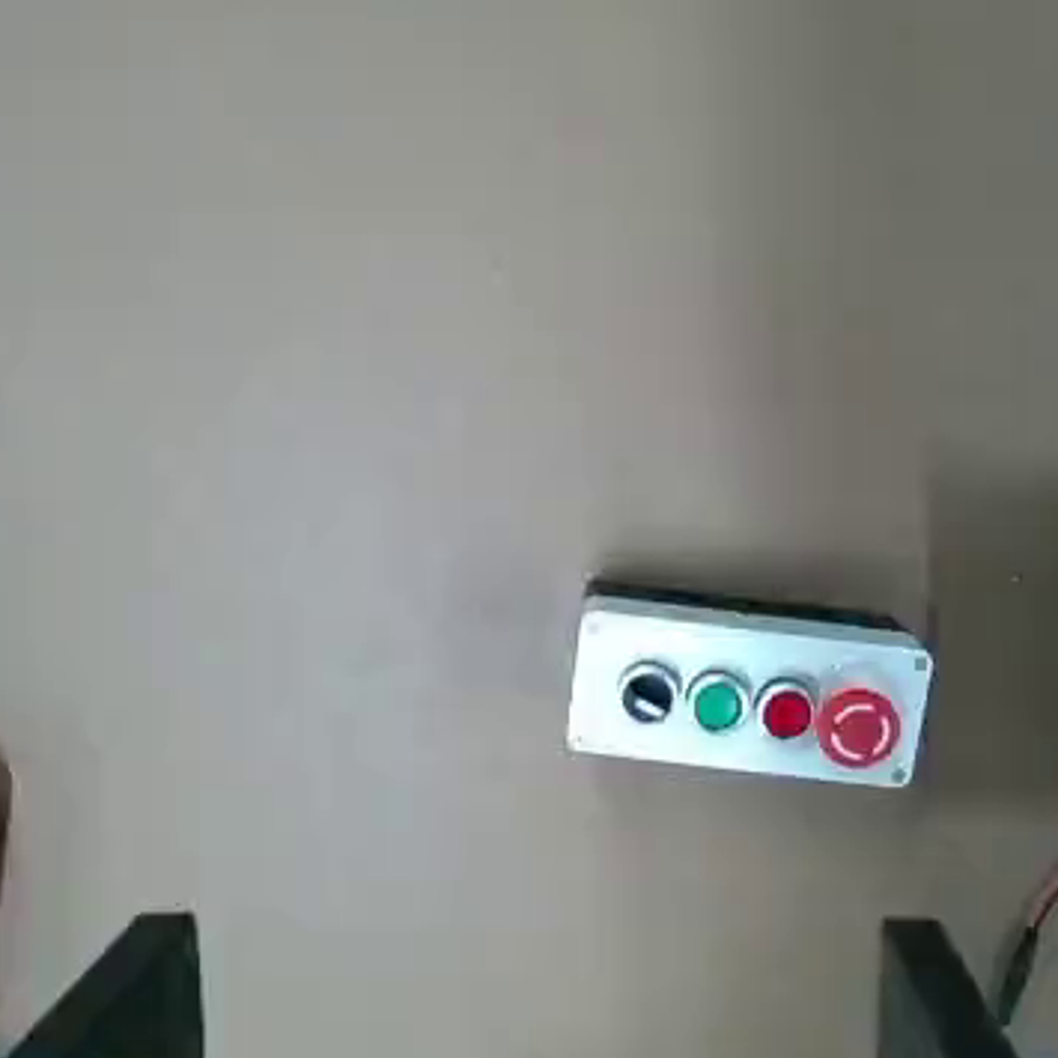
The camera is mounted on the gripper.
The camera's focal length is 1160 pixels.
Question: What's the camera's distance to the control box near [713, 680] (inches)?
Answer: Approximately 21.6 inches

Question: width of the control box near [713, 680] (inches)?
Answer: Approximately 3.3 inches

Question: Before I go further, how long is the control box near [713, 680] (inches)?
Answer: Approximately 6.7 inches

